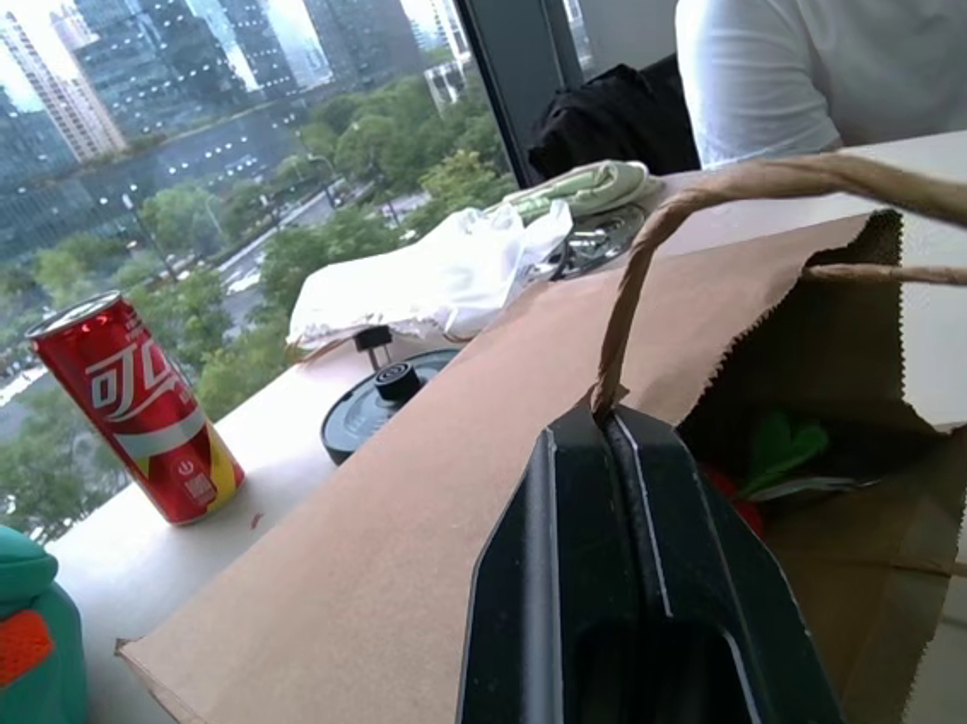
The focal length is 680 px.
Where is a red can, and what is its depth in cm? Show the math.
Location: (96, 347)
Edges: (70, 310), (214, 509)
Size in pixels = √((214 - 70)² + (509 - 310)²) = 246 px
Real size ≈ 15.1 cm
Depth = focal length × real size / size in pixels = 680 × 15.1 / 246 = 41.7 cm
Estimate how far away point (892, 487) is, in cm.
22.7
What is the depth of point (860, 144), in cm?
77.6
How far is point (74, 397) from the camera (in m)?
0.407
